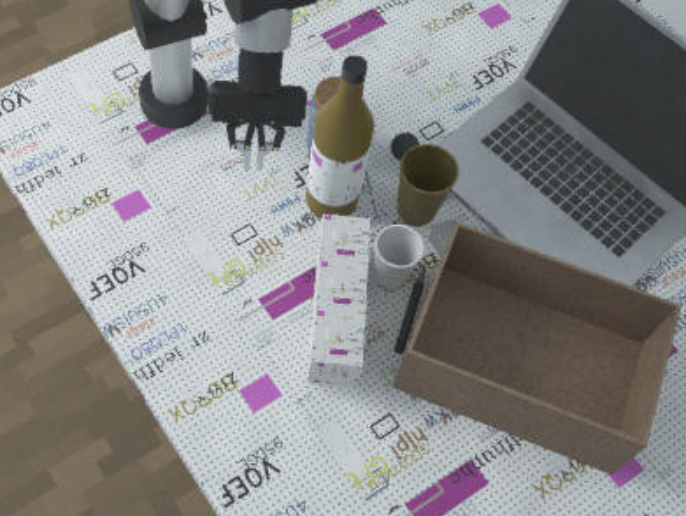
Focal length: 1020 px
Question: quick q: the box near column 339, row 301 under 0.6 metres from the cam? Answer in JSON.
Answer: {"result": false}

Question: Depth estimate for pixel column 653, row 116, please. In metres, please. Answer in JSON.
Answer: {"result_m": 1.47}

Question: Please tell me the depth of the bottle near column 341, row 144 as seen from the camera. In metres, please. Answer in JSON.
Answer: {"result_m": 1.29}

